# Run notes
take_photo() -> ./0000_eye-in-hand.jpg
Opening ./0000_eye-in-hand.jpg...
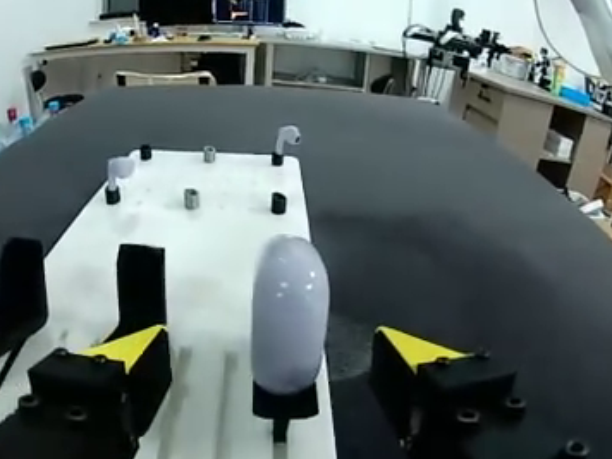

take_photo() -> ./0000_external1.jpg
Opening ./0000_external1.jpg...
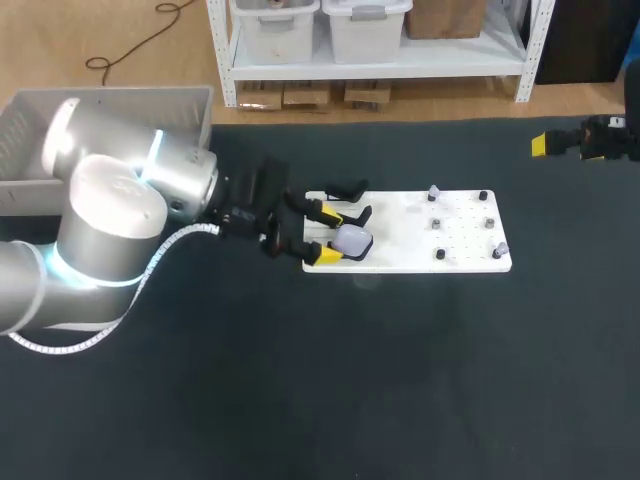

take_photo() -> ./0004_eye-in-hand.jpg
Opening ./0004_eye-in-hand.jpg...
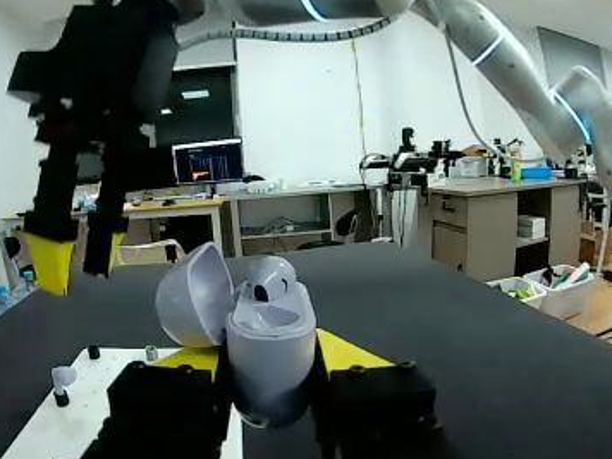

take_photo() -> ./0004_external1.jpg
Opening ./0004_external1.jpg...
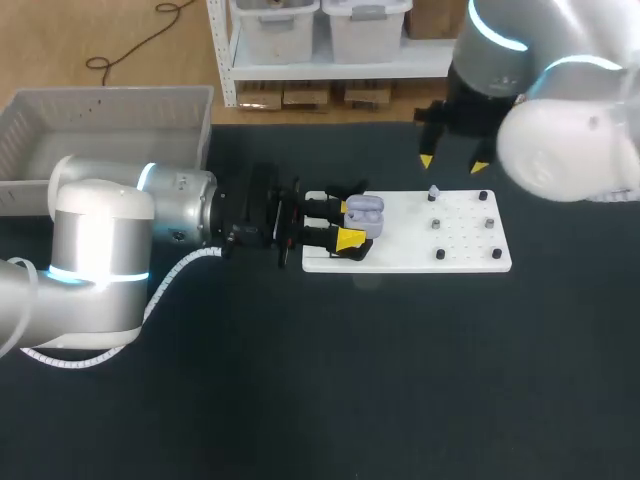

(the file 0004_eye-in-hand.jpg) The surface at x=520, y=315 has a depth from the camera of 13in.
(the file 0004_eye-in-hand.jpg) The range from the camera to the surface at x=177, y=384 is 3in.
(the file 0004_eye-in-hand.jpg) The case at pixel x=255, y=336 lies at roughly 4in from the camera.
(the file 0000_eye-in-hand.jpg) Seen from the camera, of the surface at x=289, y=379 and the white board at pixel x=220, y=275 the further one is the white board at pixel x=220, y=275.
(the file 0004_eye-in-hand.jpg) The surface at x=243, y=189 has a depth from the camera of 97in.
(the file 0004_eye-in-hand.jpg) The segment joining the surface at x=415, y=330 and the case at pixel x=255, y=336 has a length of 12in.
